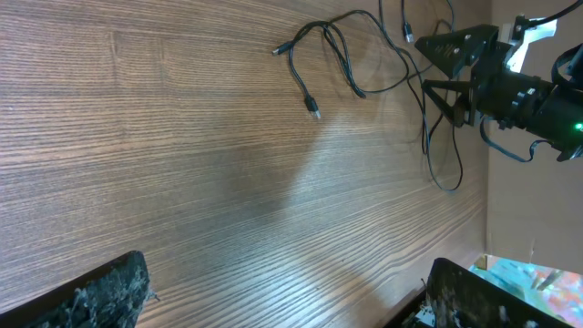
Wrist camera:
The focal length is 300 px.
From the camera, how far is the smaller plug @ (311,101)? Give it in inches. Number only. 14.3
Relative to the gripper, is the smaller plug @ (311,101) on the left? no
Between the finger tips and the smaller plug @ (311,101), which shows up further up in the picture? the smaller plug @ (311,101)
